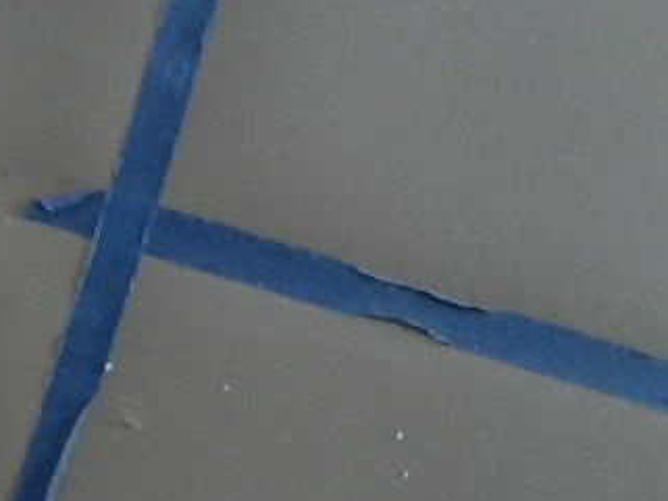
In camera coordinates, the spot at [473, 271] has a depth of 190 millimeters.
The distance from the camera to the spot at [512, 238] comes out to 191 millimeters.
The vector from the spot at [512, 238] to the spot at [473, 271] has a length of 10 millimeters.
From where the picture was taken, the spot at [215, 77] is about 187 millimeters away.
The distance from the camera to the spot at [263, 75] is 188 millimeters.
